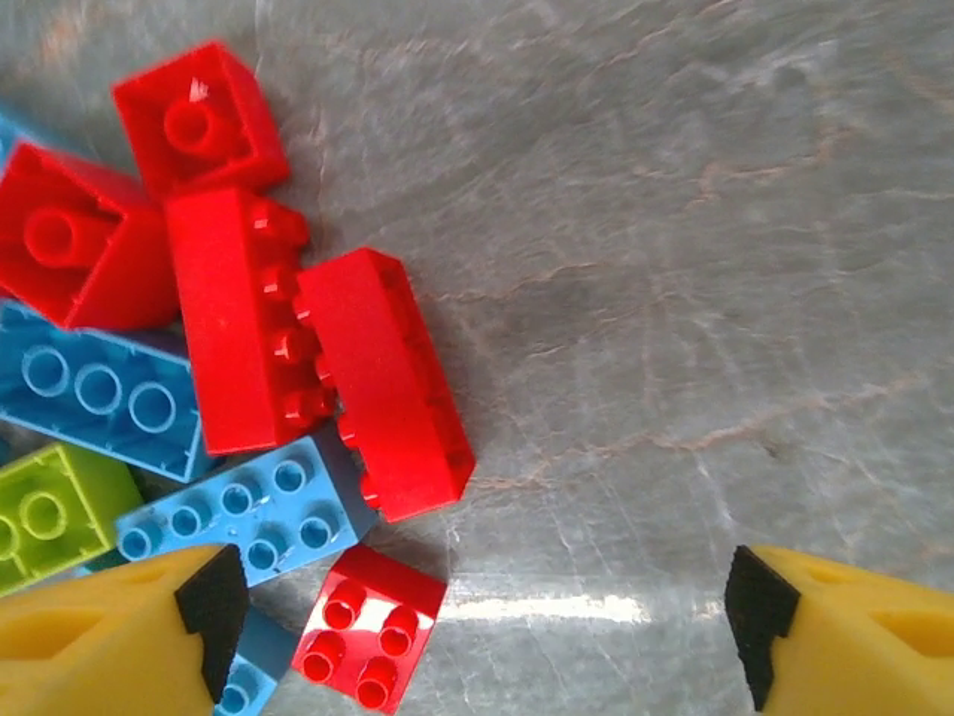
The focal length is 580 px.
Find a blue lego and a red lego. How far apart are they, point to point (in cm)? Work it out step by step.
Blue lego: pixel (289, 506), depth ≈ 15.5 cm
Red lego: pixel (373, 619), depth ≈ 15.5 cm
Offset in the image plane ≈ 3.8 cm
Depth offset = 15.5 - 15.5 = 0.0 cm
Total distance = sqrt(offset in the image plane^2 + depth offset^2) = sqrt(3.8^2 + 0.0^2) = 3.8 cm
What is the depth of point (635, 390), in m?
0.162
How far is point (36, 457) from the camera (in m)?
0.155
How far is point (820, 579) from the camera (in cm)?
7.7
